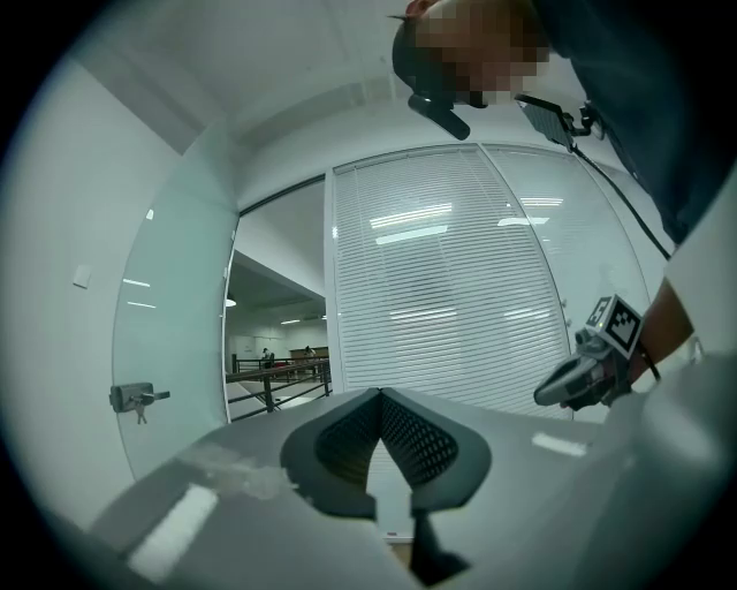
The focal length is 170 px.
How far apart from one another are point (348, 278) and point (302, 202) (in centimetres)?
182.1

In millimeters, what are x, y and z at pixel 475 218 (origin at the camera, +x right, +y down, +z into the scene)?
(544, -418, 789)

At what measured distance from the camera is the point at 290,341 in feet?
14.721

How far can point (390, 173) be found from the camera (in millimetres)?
954

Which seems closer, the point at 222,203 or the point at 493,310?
the point at 493,310

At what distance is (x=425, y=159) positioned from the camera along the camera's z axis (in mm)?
939

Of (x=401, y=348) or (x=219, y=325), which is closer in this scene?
(x=401, y=348)

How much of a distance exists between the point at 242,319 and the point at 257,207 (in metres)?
5.015

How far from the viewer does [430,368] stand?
678 millimetres

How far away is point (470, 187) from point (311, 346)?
453.1 cm

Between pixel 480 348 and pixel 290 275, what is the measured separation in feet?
7.623

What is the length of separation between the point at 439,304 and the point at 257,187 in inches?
65.02

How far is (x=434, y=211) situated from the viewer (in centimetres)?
83.8

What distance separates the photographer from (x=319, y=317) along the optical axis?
14.870 ft

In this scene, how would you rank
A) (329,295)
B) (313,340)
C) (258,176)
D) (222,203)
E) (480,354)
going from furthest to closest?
(313,340), (258,176), (222,203), (329,295), (480,354)

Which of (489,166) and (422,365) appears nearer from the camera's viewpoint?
(422,365)

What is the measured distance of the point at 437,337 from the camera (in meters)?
0.702

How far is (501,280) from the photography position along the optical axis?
697 mm

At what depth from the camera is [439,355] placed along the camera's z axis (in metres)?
0.682

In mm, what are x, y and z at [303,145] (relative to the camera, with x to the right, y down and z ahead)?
(-605, -1360, 1202)

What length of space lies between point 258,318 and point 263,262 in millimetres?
3803

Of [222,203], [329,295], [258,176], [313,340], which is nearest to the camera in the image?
[329,295]

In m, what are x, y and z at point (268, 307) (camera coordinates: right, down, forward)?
(-3.054, 0.277, 4.755)
